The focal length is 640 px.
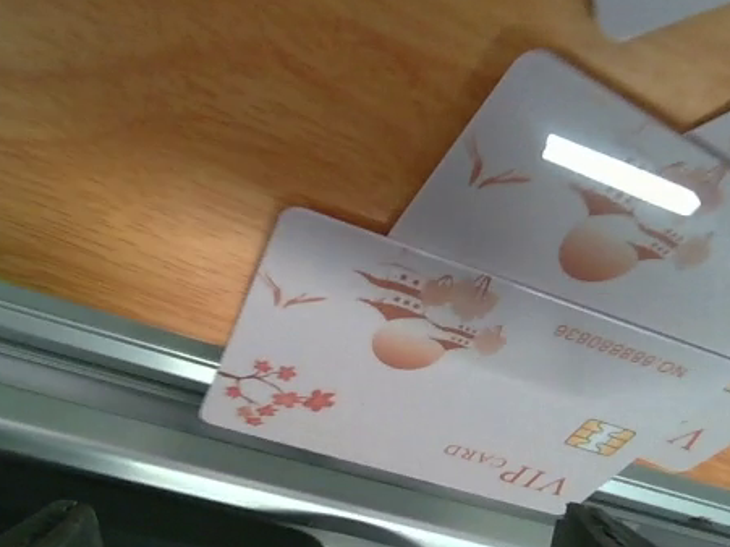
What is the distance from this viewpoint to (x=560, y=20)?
8.1 centimetres

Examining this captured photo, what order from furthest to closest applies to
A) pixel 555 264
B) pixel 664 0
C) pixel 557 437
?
pixel 557 437 → pixel 555 264 → pixel 664 0

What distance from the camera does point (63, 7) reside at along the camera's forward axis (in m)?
0.077

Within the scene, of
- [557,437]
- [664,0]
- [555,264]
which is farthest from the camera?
[557,437]

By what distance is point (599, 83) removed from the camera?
86 millimetres

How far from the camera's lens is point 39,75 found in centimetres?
8.2

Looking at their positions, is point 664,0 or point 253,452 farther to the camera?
point 253,452

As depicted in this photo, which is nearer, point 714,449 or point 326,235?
point 326,235

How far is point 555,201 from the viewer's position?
0.311ft

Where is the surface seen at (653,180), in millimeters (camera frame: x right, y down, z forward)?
(41, -13, 93)

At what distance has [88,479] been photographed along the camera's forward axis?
128 mm

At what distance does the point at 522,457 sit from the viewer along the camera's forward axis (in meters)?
0.130

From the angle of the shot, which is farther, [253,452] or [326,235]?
[253,452]

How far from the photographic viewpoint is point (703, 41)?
0.272ft

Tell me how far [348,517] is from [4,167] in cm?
9.9

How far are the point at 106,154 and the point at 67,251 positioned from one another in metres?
0.019

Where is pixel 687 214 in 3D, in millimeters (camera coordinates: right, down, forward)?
(47, -9, 97)

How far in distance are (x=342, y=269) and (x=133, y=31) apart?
45mm

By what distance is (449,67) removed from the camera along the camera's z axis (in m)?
0.084

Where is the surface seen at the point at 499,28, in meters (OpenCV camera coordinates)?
(0.016, -0.030, 0.081)

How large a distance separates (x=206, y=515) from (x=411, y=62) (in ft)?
0.339
